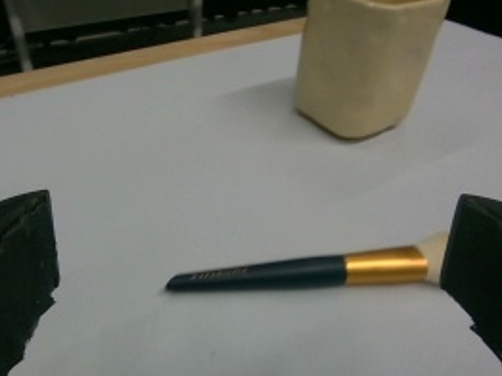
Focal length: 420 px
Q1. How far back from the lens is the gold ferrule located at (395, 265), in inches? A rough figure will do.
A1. 9 in

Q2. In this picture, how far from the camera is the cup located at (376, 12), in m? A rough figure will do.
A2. 0.28 m

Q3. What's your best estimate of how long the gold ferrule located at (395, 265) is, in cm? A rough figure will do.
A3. 5 cm

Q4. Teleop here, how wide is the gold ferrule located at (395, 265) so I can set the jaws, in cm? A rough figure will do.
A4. 2 cm

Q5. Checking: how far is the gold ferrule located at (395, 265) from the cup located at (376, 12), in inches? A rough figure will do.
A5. 7 in

